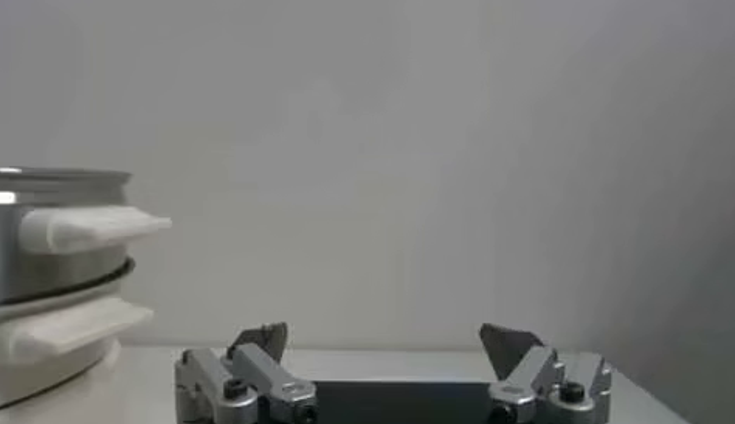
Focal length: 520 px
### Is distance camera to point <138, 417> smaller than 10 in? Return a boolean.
False

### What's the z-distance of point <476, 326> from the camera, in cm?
Around 64.5 cm

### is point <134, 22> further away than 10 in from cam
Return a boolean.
True

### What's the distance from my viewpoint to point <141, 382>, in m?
Around 0.517 m

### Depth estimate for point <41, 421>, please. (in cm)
Around 27.8 cm

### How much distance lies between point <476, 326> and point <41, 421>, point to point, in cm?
Around 48.5 cm

